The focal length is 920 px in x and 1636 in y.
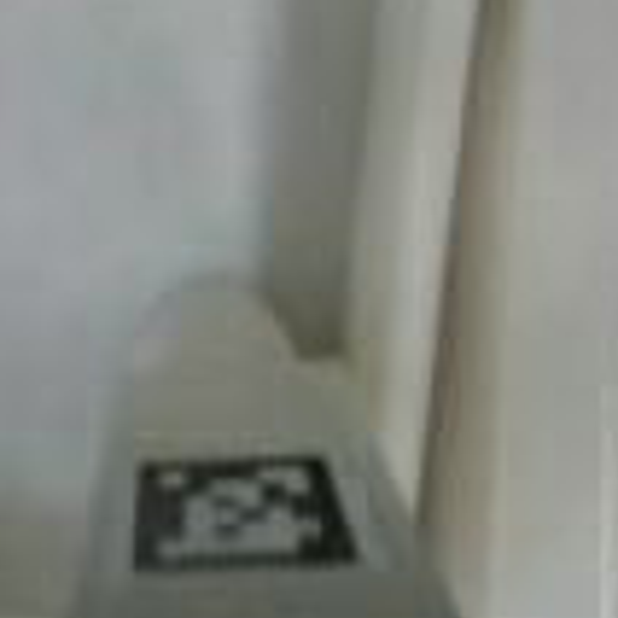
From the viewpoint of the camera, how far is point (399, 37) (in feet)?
0.464

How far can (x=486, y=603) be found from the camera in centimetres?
13.4

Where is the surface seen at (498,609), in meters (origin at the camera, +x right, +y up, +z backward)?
(0.026, -0.023, -0.134)

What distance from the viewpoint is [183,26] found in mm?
140

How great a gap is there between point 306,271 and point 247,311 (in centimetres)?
1.0

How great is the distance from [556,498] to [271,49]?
0.055 metres

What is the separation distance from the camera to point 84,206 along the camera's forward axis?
141 mm

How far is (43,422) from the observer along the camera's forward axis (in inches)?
5.64

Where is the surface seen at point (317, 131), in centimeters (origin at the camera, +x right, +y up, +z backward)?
(0.1, 1.6, -14.6)

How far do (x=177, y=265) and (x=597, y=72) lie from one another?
0.062 m

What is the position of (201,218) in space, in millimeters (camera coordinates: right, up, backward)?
(-17, 8, -144)

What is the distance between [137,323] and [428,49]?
0.166 feet

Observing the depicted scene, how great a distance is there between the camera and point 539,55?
4.94 inches

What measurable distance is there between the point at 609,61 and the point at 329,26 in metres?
0.040

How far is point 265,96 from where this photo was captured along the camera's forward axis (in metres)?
0.143

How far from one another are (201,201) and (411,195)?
0.033 metres

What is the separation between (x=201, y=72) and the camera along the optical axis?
14.1 centimetres

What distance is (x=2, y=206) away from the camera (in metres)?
0.138
